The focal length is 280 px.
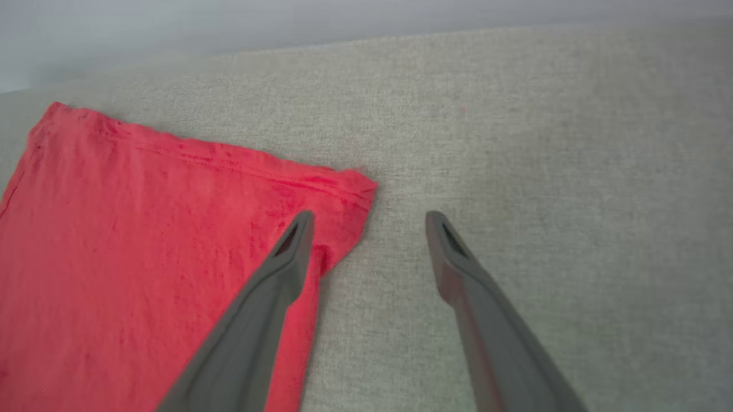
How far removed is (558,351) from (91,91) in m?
0.41

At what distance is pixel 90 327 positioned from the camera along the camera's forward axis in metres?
0.18

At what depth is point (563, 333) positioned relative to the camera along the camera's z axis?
0.397ft

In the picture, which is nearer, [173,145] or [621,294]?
[621,294]

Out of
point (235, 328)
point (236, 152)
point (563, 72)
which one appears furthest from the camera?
point (236, 152)

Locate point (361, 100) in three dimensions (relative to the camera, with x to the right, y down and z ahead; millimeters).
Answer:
(-2, -64, 176)

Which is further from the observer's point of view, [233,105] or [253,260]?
[233,105]

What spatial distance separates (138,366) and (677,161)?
1.038 feet

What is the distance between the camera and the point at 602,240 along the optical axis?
0.415 ft

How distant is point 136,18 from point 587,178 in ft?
1.68

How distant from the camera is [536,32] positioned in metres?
0.17

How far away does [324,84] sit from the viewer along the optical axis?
187 millimetres

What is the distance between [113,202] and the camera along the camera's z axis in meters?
0.20

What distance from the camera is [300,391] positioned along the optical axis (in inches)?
5.43

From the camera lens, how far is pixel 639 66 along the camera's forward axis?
145 millimetres

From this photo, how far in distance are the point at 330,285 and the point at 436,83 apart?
0.13 meters

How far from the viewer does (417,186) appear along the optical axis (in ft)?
0.50

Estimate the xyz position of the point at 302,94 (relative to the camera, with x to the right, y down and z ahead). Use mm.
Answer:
(-42, -73, 189)

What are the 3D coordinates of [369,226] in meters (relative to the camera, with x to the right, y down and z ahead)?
(0.002, 0.013, 0.152)

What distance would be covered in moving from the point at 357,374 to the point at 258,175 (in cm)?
12.6

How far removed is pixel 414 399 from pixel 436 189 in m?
0.10

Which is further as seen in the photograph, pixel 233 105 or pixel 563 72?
pixel 233 105

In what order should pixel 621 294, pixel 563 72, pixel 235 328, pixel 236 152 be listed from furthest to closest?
pixel 236 152, pixel 563 72, pixel 621 294, pixel 235 328
